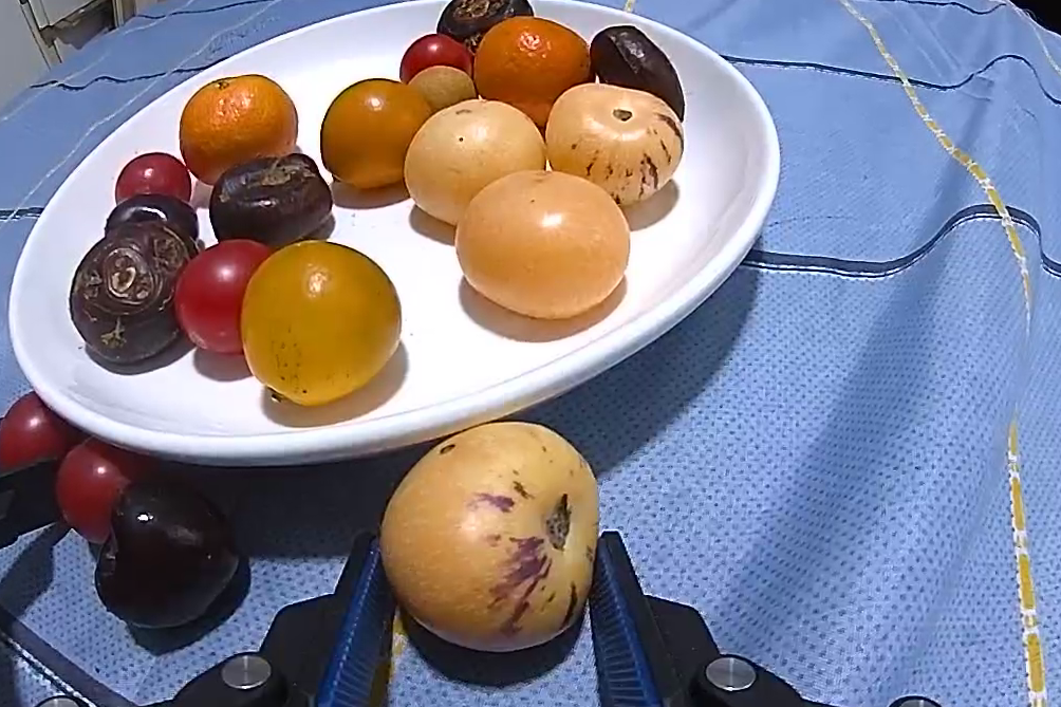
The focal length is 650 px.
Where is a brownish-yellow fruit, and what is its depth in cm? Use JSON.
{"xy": [489, 532], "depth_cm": 9.9}
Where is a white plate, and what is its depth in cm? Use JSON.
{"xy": [466, 365], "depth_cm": 15.8}
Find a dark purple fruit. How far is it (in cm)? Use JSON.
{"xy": [167, 560], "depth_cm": 11.5}
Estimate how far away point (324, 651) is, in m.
0.083
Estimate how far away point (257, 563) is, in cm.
14.0
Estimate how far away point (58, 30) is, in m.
1.129
